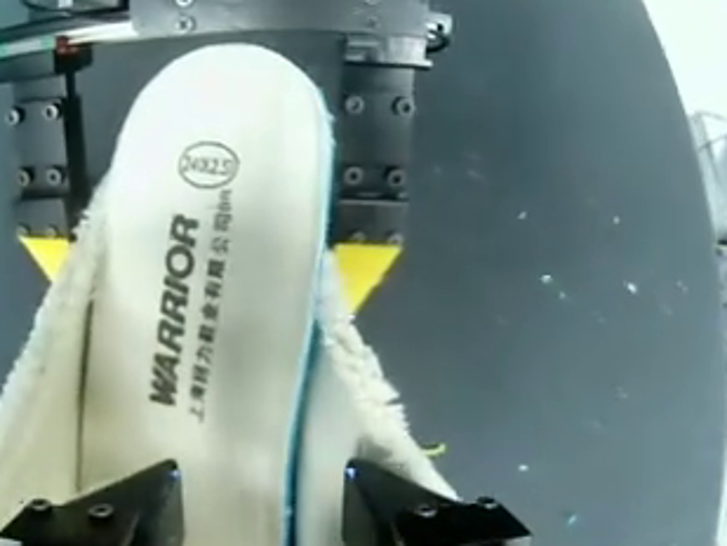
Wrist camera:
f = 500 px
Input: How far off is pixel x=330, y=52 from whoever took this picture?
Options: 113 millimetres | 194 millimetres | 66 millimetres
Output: 194 millimetres
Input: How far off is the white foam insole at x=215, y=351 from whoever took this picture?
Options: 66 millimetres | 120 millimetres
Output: 120 millimetres
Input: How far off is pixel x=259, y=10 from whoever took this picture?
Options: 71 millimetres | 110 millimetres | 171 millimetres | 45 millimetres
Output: 110 millimetres
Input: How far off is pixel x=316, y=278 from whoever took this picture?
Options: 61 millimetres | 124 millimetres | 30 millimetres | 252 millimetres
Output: 124 millimetres
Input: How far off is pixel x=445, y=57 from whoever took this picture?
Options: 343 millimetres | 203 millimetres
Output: 203 millimetres
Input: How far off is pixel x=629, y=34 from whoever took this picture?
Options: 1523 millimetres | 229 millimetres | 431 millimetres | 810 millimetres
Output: 229 millimetres
